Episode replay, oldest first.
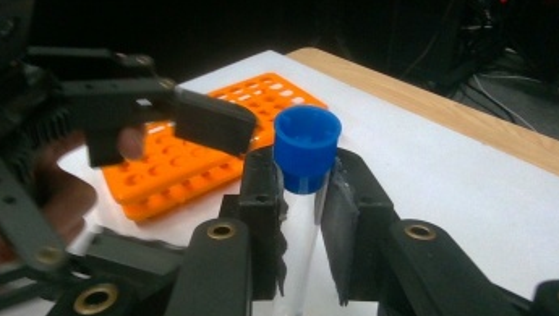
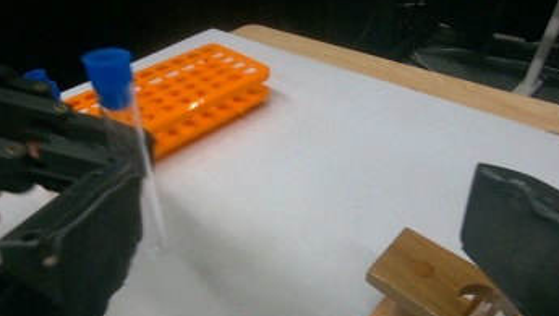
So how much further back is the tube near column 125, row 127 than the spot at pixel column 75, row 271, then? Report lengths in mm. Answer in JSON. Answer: {"answer_mm": 76}
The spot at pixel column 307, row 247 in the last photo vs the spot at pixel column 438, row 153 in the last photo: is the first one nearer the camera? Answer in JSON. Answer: {"answer": true}
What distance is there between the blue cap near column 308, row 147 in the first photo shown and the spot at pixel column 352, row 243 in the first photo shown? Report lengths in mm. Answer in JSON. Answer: {"answer_mm": 24}
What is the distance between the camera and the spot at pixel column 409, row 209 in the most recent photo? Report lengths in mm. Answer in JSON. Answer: {"answer_mm": 298}
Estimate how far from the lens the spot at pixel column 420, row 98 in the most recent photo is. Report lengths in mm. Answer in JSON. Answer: {"answer_mm": 428}
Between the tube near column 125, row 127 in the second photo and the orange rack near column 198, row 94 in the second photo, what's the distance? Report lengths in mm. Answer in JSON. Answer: {"answer_mm": 257}
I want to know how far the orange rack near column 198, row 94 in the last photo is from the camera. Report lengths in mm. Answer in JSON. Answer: {"answer_mm": 383}
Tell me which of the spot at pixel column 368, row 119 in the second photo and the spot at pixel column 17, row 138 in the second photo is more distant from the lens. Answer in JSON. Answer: {"answer": "spot at pixel column 368, row 119 in the second photo"}
